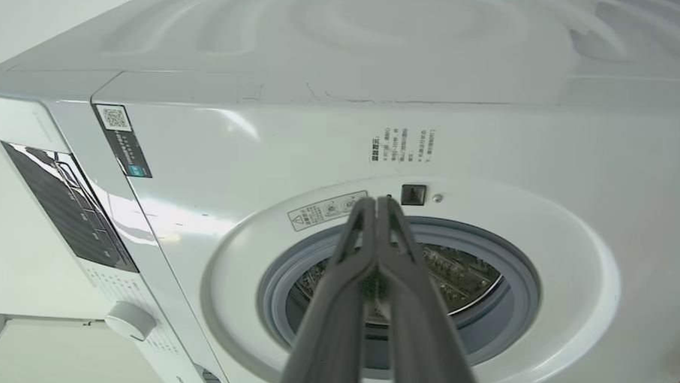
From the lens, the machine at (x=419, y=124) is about 10.6 inches away.
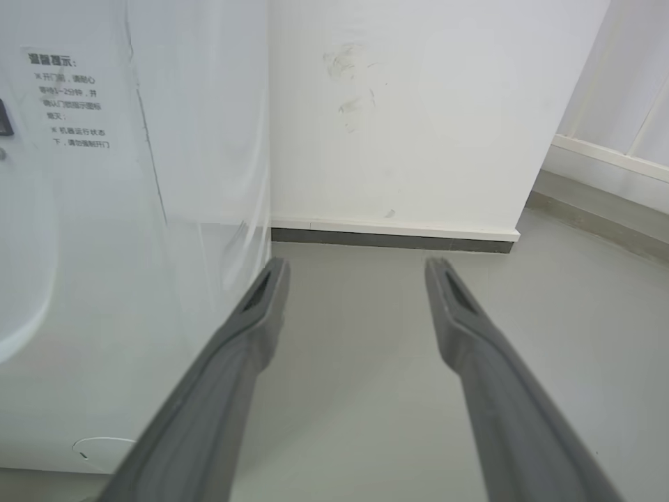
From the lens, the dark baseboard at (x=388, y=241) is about 38.0 inches away.
